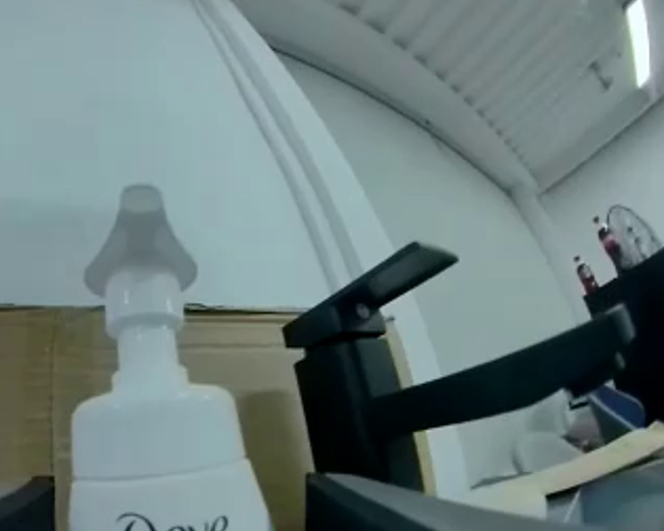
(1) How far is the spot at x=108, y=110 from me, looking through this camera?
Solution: 31.4 centimeters or so.
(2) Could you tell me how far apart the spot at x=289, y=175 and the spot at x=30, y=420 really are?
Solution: That's roughly 41.6 centimeters.
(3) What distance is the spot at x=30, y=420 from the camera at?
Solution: 9.7 centimeters from the camera.
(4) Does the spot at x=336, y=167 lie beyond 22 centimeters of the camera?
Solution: yes
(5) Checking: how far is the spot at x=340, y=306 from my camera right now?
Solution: Depth: 16.9 centimeters.
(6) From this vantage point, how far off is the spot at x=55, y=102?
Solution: Close to 26.8 centimeters.
